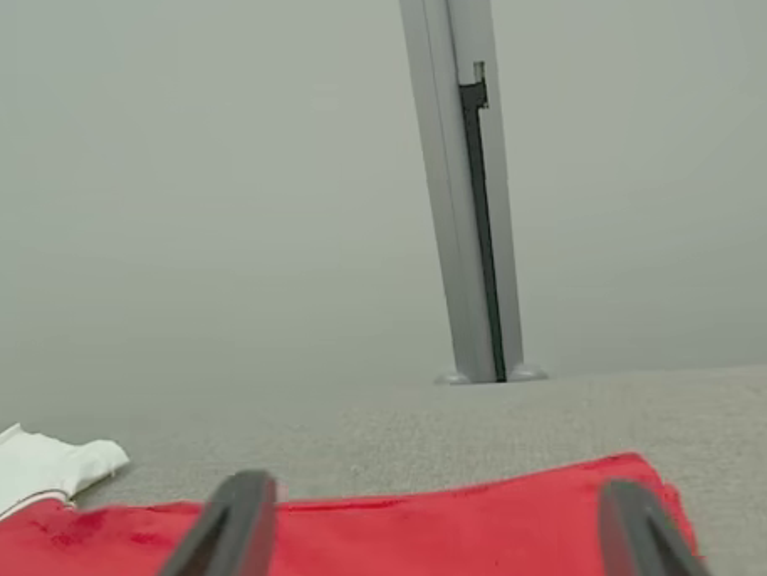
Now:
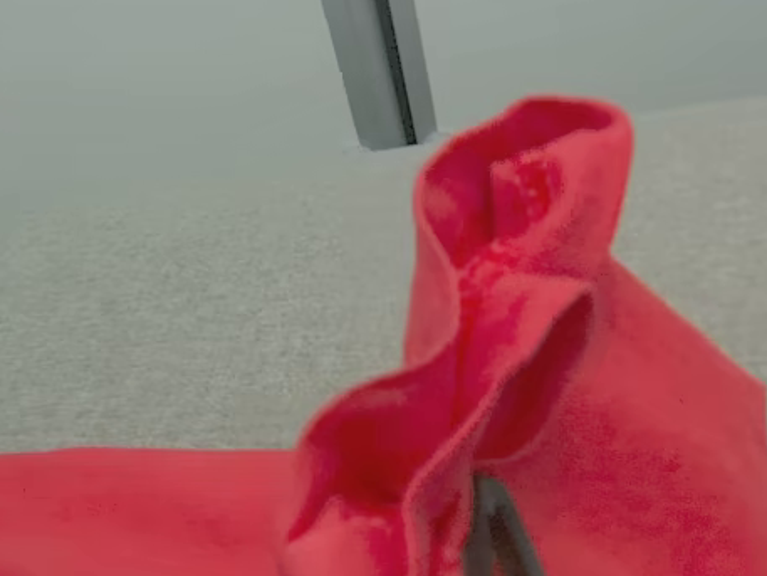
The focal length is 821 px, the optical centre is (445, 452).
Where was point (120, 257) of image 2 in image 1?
[312, 455]
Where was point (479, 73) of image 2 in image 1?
[564, 321]
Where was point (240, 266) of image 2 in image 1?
[416, 469]
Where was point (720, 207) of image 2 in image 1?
out of view
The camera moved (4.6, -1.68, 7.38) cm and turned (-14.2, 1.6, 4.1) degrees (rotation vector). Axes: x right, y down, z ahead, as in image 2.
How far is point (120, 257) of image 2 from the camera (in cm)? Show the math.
In image 1: (312, 455)
Lens distortion: small
With the camera's turn undone = (312, 455) rotated by (14.2, -1.6, -4.1) degrees = (277, 258)
Disparity in x = 277 − 120 = 157 px
Pixels from centre = 277 − 445 = -168 px
Depth = (focal length × move right − pixels from centre × move ahead) / disparity = (821 × 4.6 − (-168) × 7.38) / 157 = (3776.6 − (-1239.84)) / 157 = 5016.44 / 157 = 32.0 cm
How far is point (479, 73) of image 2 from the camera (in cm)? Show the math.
In image 1: (564, 321)
Lens distortion: small
With the camera's turn undone = (564, 321) rotated by (14.2, -1.6, -4.1) degrees = (531, 92)
Disparity in x = 531 − 479 = 52 px
Pixels from centre = 531 − 445 = 86 px
Depth = (focal length × move right − pixels from centre × move ahead) / disparity = (821 × 4.6 − 86 × 7.38) / 52 = (3776.6 − 634.68) / 52 = 3141.92 / 52 = 60.4 cm
